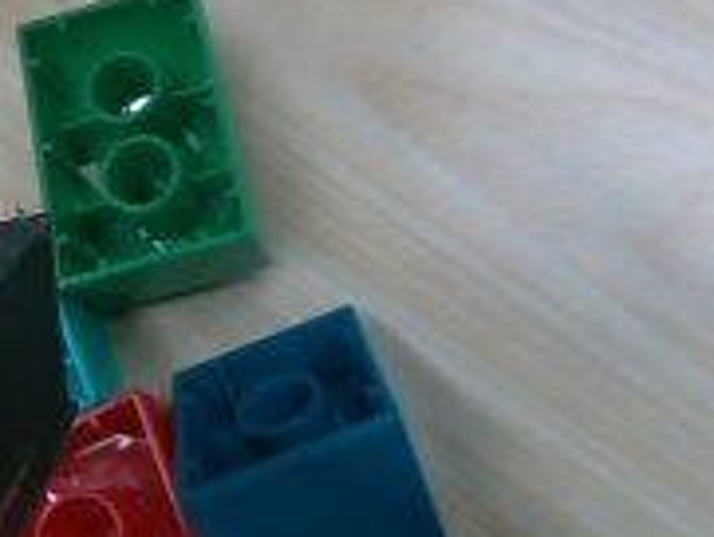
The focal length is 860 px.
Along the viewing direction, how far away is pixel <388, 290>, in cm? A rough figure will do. 15 centimetres
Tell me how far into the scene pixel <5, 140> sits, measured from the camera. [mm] 163 millimetres
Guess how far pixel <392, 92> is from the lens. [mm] 161 millimetres
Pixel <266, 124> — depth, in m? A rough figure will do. 0.16 metres
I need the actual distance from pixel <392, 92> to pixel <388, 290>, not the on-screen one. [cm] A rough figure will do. 4 centimetres
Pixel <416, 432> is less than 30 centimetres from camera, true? yes
